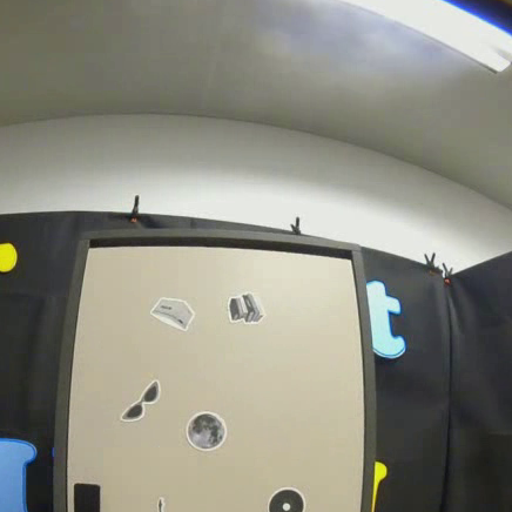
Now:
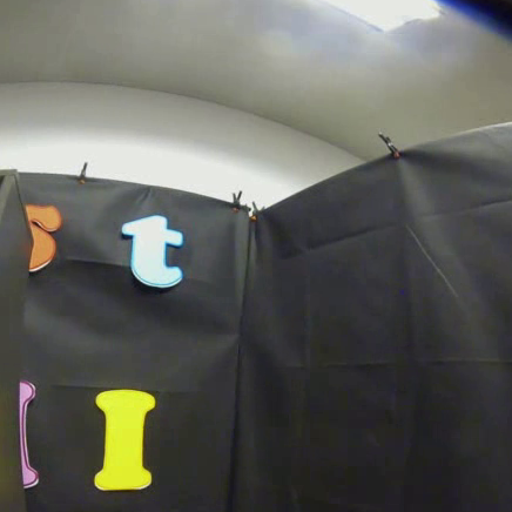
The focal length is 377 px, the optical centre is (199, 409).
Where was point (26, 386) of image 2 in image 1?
hidden
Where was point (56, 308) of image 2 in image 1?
hidden
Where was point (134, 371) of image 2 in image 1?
hidden
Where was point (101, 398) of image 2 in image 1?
hidden
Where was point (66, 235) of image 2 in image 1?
hidden
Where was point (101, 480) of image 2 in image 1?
out of view
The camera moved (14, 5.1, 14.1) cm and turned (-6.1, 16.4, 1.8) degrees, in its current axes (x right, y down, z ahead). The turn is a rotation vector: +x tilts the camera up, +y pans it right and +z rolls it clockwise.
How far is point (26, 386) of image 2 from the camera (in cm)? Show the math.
In image 1: hidden, so can't triangulate
Depth by eye ≈ 92.1 cm
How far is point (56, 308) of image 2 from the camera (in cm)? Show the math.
In image 1: hidden, so can't triangulate
Depth by eye ≈ 94.8 cm
